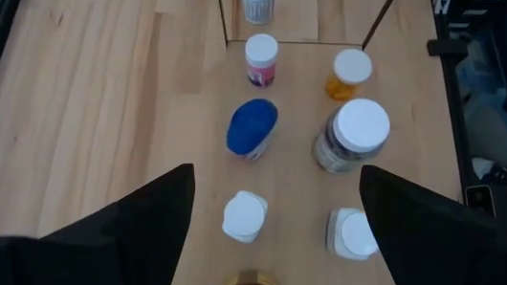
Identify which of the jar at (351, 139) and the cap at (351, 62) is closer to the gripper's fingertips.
the jar
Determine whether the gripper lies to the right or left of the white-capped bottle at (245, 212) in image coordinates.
right
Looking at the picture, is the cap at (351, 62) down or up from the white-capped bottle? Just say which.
up
